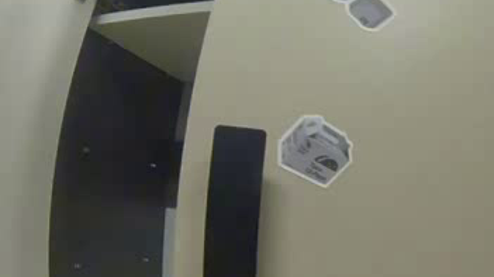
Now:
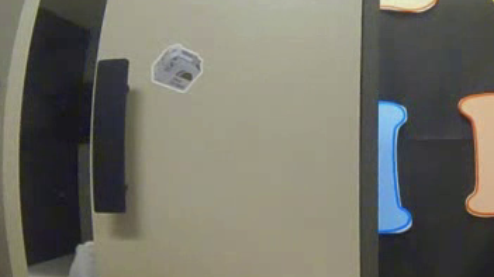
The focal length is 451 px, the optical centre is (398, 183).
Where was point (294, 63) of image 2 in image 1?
[453, 160]
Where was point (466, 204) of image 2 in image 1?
out of view
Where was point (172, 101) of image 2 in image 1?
[303, 196]
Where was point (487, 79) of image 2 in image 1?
out of view
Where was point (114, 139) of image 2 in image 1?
[229, 238]
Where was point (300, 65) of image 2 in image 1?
[459, 162]
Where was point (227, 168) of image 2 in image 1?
out of view
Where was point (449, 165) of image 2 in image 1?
out of view
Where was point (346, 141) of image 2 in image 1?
out of view
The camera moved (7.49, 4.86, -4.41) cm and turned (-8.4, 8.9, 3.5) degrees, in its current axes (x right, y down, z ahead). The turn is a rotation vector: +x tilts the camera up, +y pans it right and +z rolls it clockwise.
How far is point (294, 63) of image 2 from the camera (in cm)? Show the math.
Same point in image 1: (453, 160)
Lens distortion: too large to triangulate
Depth by eye ≈ 36.5 cm
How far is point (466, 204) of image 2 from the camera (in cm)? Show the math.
Same point in image 1: out of view, so can't triangulate
Depth by eye ≈ 98.2 cm
